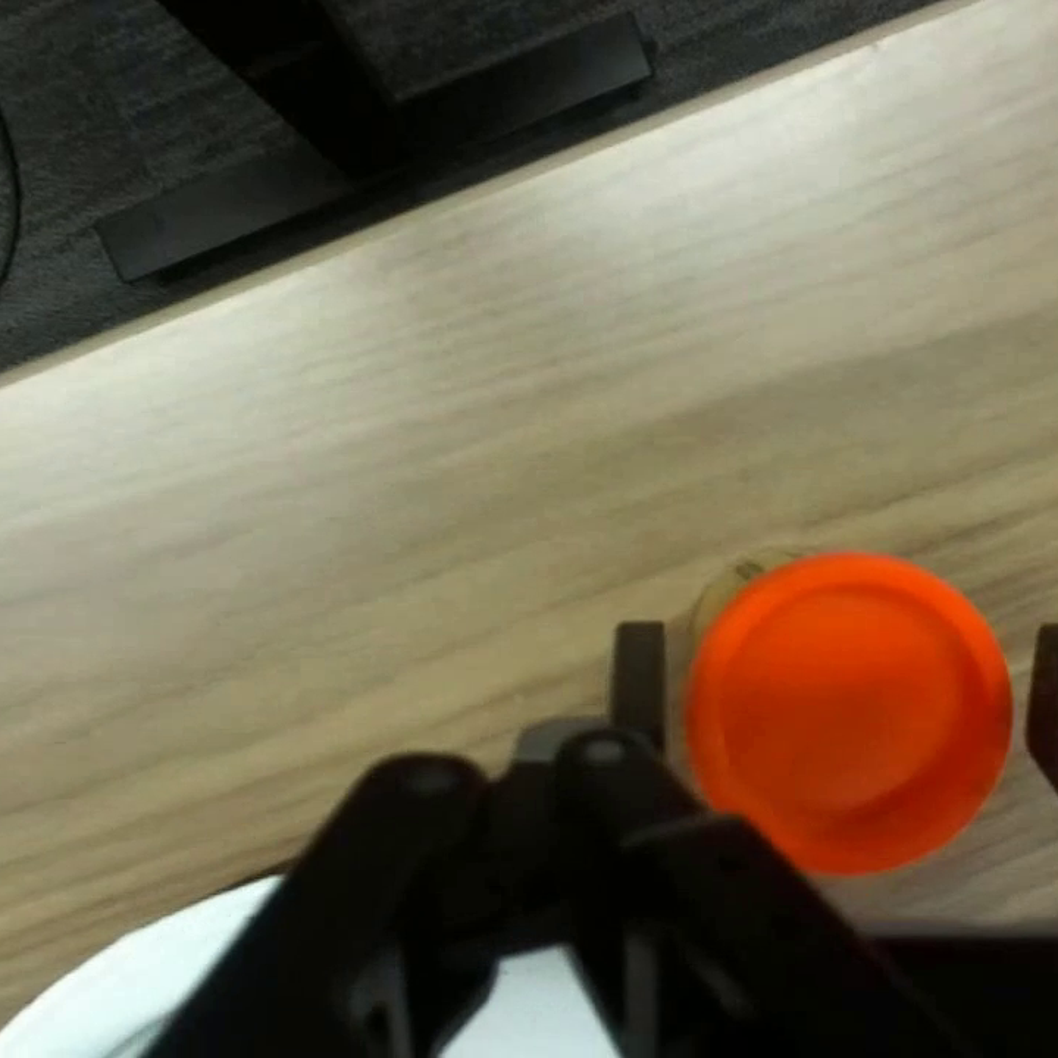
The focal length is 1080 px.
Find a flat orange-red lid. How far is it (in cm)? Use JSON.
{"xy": [847, 722], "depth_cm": 16.9}
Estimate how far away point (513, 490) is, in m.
0.211
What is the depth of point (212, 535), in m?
0.208
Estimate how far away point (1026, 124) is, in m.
0.208
